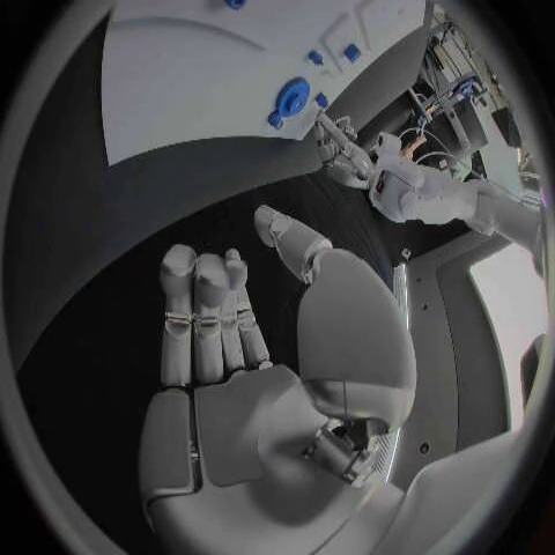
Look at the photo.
**Depth to the point at x=374, y=133, please. Tell me briefly.**
Close to 100.3 cm.

**Can you tell how far the point at x=198, y=116 is from the camera? Tell me briefly.**
Depth: 12.6 cm.

**Which one is more distant from the lens: the point at x=282, y=140 or the point at x=172, y=130? Tell me briefly.**
The point at x=282, y=140 is the farther one.

**Depth of the point at x=297, y=138 from the viewer? Tell me briefly.**
Roughly 31.9 cm from the viewpoint.

**how far away is the point at x=266, y=142 from the camera in this shot
Tell me briefly.**
27.1 cm.

**Give me the range from the camera to the point at x=183, y=180. Tell me briefly.**
20.3 cm.

